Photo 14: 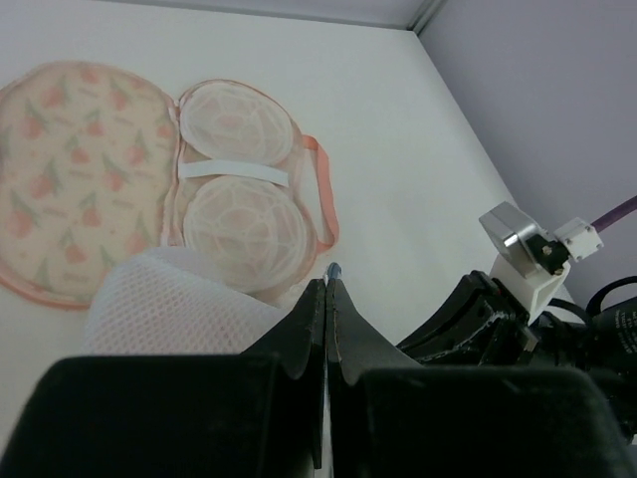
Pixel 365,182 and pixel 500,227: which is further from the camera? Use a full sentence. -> Of pixel 365,182 and pixel 500,227, the one farther from the camera is pixel 365,182.
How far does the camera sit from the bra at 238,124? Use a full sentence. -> The depth of the bra at 238,124 is 541 millimetres.
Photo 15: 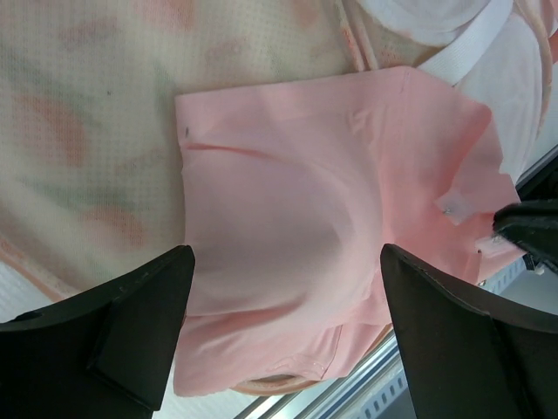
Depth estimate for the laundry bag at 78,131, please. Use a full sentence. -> The laundry bag at 78,131 sits 136 millimetres from the camera.
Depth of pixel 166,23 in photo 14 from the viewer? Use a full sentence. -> The range from the camera to pixel 166,23 in photo 14 is 579 millimetres.
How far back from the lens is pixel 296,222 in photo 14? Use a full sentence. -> Pixel 296,222 in photo 14 is at a depth of 501 millimetres.
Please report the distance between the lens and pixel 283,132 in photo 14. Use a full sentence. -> The photo places pixel 283,132 in photo 14 at a depth of 555 millimetres.
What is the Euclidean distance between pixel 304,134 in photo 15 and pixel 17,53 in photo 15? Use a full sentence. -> Measured in 3D, the distance from pixel 304,134 in photo 15 to pixel 17,53 in photo 15 is 121 millimetres.
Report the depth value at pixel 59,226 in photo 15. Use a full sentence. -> From the look of it, pixel 59,226 in photo 15 is 143 millimetres from the camera.
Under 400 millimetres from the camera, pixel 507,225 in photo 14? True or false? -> true
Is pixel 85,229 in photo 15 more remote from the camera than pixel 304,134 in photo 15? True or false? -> false
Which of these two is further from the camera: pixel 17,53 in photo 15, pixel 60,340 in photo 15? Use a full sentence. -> Comparing how far pixel 17,53 in photo 15 and pixel 60,340 in photo 15 are from the camera, the farther is pixel 17,53 in photo 15.
